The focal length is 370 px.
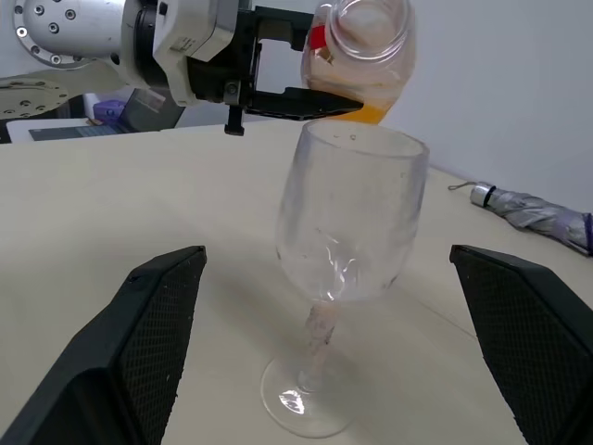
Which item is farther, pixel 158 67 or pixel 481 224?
pixel 481 224

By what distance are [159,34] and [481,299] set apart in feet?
0.634

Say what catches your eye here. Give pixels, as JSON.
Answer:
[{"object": "clear stemmed wine glass", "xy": [347, 222]}]

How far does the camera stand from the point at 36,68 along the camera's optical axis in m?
0.228

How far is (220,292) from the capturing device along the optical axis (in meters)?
0.323

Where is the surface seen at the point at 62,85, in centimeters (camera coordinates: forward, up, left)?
(24.5, 9.2, 15.5)

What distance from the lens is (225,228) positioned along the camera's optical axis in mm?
419

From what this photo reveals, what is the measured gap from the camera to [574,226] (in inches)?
18.77

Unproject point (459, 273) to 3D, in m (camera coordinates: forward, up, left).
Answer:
(0.101, -0.015, -0.046)

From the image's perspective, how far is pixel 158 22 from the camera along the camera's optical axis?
0.626 ft

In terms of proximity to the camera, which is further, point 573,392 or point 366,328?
point 366,328

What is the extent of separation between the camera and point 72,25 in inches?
8.72

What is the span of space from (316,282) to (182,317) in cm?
11.0

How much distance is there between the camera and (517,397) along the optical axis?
0.074 metres

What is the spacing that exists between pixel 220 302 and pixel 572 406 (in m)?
0.276

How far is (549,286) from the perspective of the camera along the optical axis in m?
0.071

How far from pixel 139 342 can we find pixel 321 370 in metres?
0.211

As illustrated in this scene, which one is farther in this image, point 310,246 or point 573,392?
point 310,246
